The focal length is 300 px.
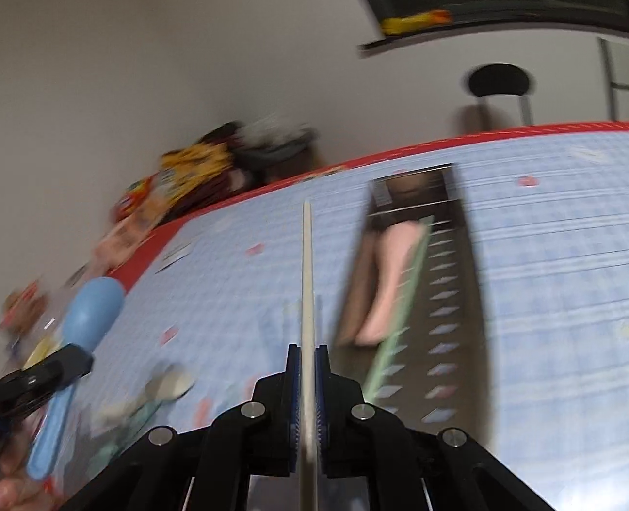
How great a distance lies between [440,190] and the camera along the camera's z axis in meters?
0.299

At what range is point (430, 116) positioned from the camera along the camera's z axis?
3.376ft

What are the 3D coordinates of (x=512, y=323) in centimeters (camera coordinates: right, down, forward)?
(13.6, 4.4, 16.8)

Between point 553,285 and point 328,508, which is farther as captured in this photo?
point 553,285

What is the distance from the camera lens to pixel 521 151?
1.047ft

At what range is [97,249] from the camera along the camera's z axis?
26.47 inches

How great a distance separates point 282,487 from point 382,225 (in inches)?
9.82

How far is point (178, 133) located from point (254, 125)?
0.342 meters

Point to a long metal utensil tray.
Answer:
(462,293)

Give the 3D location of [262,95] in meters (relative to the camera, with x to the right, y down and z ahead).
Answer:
(-0.220, -0.695, 1.148)

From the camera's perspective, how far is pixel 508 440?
11.4 centimetres

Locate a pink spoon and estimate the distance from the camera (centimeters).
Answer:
(387, 278), 24.2 centimeters

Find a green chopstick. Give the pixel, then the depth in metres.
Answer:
(399, 307), 0.220 metres

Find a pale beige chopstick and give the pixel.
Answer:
(306,263)

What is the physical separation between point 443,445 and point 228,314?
284mm

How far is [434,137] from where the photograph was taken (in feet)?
3.549

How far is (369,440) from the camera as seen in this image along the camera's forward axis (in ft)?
0.219

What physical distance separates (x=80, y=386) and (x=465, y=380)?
0.513 metres

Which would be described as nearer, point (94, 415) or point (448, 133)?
point (94, 415)

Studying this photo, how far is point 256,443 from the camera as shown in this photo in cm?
6.7
